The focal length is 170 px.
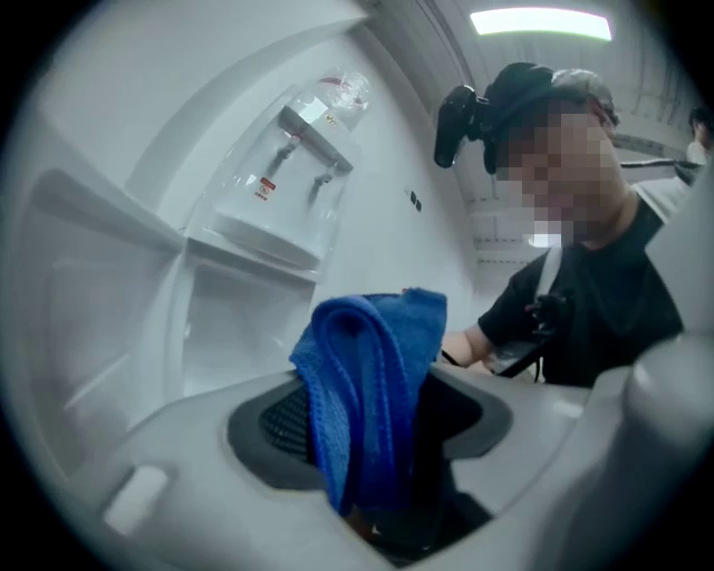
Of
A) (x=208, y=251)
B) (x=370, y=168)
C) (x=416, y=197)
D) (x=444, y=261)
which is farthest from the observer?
(x=444, y=261)

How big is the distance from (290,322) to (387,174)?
1155 mm

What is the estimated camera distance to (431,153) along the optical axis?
1659mm

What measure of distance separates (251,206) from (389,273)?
38.63 inches

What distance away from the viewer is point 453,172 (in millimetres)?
2339

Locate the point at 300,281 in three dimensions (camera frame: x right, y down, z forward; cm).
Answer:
(-15.6, -0.6, 39.9)

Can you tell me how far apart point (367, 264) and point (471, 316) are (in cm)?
386.6

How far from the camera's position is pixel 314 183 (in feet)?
1.253

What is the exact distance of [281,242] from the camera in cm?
28.7

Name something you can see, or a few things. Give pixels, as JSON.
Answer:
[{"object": "cloth", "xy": [375, 390]}]

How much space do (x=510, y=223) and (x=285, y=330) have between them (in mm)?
4401

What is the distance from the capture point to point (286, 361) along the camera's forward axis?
39.5 centimetres

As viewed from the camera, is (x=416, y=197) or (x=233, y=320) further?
(x=416, y=197)

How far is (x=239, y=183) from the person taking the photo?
0.824 feet

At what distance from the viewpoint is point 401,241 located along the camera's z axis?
4.102 ft

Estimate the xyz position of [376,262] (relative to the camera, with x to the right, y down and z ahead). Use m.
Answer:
(0.080, -0.134, 1.045)

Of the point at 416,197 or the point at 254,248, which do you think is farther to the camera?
the point at 416,197

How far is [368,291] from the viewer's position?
101.4cm
